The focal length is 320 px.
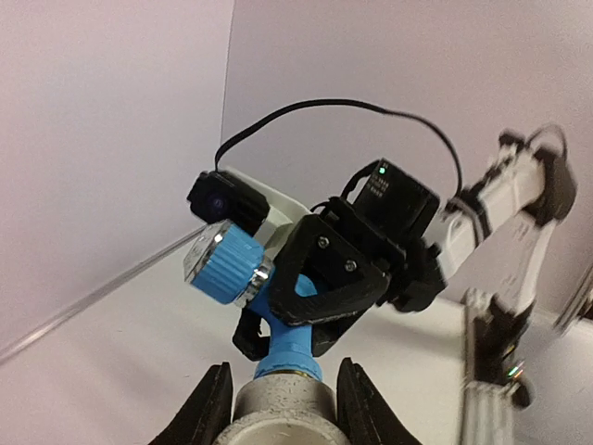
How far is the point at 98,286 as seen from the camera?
1.950 ft

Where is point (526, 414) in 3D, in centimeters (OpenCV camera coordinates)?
(43.0, 35.7, 37.6)

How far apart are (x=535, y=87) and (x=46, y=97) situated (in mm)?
903

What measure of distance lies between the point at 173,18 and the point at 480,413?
0.97m

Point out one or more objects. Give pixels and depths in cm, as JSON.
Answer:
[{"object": "blue tap", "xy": [230, 264], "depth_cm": 14.1}, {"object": "white fitting", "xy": [283, 417], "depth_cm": 6.4}]

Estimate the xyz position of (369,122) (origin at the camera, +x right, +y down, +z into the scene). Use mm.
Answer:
(182, -212, 675)

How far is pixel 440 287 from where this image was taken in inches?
11.65

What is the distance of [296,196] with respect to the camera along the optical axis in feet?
2.69

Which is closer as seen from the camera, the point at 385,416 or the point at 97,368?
the point at 385,416

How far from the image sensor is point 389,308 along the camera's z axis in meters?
0.66

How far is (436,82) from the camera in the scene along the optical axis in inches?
22.50

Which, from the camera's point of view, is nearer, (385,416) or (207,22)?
(385,416)

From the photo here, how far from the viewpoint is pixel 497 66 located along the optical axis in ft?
1.62

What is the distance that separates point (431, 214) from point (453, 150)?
0.43 meters

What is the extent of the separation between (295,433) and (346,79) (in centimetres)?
71.1

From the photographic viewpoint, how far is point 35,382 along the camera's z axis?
1.141ft

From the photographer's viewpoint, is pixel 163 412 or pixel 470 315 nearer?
pixel 163 412

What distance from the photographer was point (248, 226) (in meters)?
0.22
